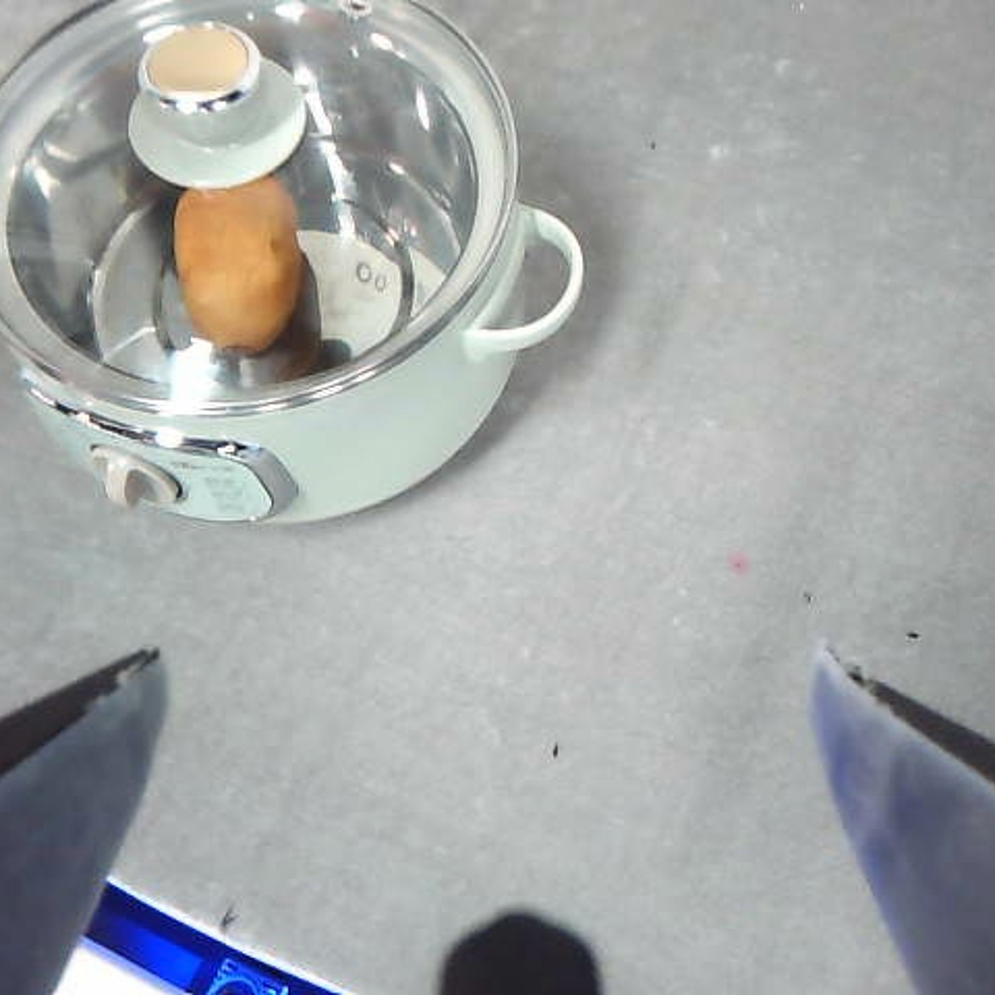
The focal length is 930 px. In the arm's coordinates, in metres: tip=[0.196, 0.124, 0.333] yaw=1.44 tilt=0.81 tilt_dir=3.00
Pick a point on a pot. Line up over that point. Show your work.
Pot: pixel (274, 425)
Going straight down, the gripper lands at: (490, 856)
Error right in the image ~ -0.089 m
Error up in the image ~ 0.149 m
Image right, in the arm's axes = (cos(yaw), sin(yaw)) = (cos(1.44), sin(1.44)) = (0.130, 0.991)
Image up, in the arm's axes = (-sin(yaw), cos(yaw)) = (-0.991, 0.130)
Move = error right * image right + error up * image up = -0.089 * (0.130, 0.991) + 0.149 * (-0.991, 0.130) = (-0.159, -0.069) m
Goal = tip + move = (0.196, 0.124) + (-0.159, -0.069) = (0.037, 0.055) m
Distance to move = sqrt((-0.159)**2 + (-0.069)**2) = 0.173 m
Lined up to begin with (within 0.02 m)? 0.173 >= 0.02, so no
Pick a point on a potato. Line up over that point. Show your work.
Potato: pixel (237, 258)
Going straight down, the gripper lands at: (490, 856)
Error right in the image ~ -0.119 m
Error up in the image ~ 0.243 m
Image right, in the arm's axes = (cos(yaw), sin(yaw)) = (cos(1.44), sin(1.44)) = (0.130, 0.991)
Image up, in the arm's axes = (-sin(yaw), cos(yaw)) = (-0.991, 0.130)
Move = error right * image right + error up * image up = -0.119 * (0.130, 0.991) + 0.243 * (-0.991, 0.130) = (-0.256, -0.086) m
Goal = tip + move = (0.196, 0.124) + (-0.256, -0.086) = (-0.060, 0.038) m
Distance to move = sqrt((-0.256)**2 + (-0.086)**2) = 0.270 m
Lined up to begin with (within 0.02 m)? 0.270 >= 0.02, so no
